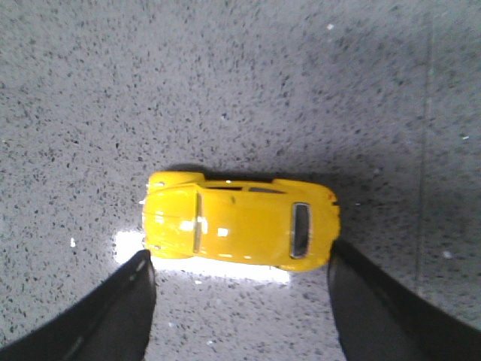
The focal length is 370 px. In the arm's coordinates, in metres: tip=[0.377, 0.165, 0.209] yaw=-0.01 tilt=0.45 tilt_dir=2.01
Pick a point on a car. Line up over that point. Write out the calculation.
Car: at (281, 223)
Spot straight below the gripper: (271, 245)
Offset right in the image ≈ 0.004 m
Offset up in the image ≈ 0.010 m
Image right, in the arm's axes = (cos(yaw), sin(yaw)) = (cos(-0.01), sin(-0.01)) = (1.000, -0.010)
Image up, in the arm's axes = (-sin(yaw), cos(yaw)) = (0.010, 1.000)
Move = offset right * image right + offset up * image up = 0.004 * (1.000, -0.010) + 0.010 * (0.010, 1.000) = (0.004, 0.010) m
Goal = tip + move = (0.377, 0.165) + (0.004, 0.010) = (0.381, 0.175) m
Distance to move = sqrt(0.004^2 + 0.010^2) = 0.011 m
Lined up before the move (within 0.02 m)? 0.011 < 0.02, so yes
